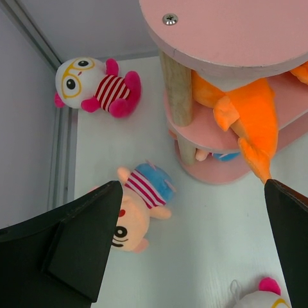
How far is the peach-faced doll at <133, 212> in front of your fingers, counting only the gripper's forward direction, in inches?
4.5

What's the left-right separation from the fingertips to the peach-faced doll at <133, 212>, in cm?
9.7 to the left

